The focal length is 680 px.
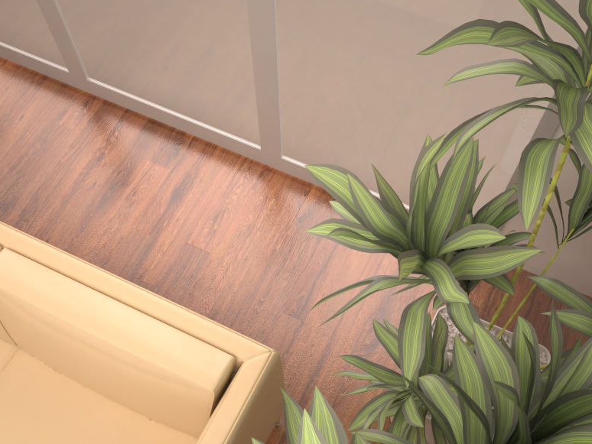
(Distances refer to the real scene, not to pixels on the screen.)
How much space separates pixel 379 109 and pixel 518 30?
1.27 m

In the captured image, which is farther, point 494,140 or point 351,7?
point 494,140

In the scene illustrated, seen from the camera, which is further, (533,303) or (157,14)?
(533,303)

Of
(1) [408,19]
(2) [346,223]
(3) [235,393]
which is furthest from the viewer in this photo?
(1) [408,19]

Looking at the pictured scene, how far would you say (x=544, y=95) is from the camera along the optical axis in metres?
2.05

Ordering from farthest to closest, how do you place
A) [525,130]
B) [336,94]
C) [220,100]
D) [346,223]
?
[220,100], [336,94], [525,130], [346,223]

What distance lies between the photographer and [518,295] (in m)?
2.81

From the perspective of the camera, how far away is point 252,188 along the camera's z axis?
308cm

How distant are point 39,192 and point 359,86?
158 cm

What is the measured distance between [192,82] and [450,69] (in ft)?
3.80

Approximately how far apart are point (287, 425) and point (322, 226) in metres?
0.64

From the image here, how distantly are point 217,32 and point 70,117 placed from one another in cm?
112

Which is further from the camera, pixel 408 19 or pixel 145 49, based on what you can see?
pixel 145 49

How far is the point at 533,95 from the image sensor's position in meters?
2.07

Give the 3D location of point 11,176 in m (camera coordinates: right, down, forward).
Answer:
(-1.31, -0.21, 3.12)

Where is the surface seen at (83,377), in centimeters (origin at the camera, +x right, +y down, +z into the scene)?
(-67, 49, 208)

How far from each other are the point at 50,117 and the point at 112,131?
1.05ft

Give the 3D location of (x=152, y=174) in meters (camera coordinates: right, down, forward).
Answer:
(-0.66, -0.22, 3.12)

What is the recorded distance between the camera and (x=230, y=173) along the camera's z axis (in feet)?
10.2

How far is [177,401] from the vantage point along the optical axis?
1899 mm

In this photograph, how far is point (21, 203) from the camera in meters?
3.05

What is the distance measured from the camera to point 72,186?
309 cm

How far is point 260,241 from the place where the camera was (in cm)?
295
